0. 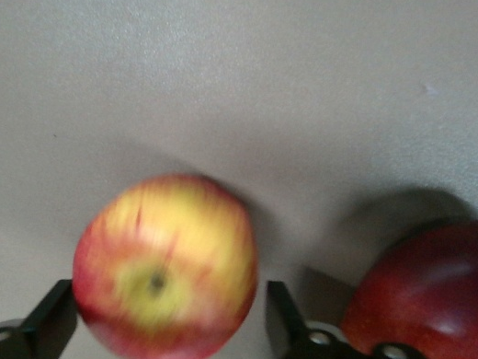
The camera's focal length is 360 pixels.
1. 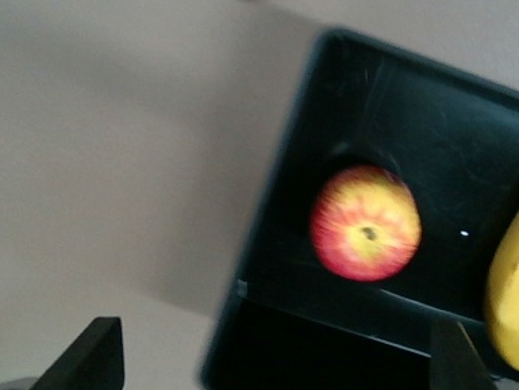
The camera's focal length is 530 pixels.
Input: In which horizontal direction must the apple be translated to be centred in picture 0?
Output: right
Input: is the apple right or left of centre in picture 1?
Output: right
